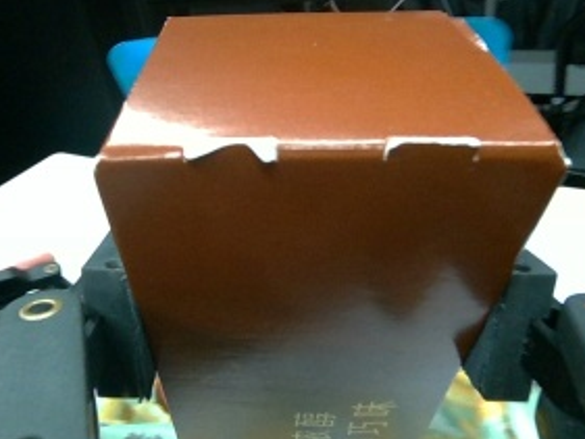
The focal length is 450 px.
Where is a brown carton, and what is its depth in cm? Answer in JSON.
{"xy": [327, 259], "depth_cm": 6.7}
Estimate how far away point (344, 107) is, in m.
0.062
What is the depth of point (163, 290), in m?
0.072
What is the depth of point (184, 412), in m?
0.096
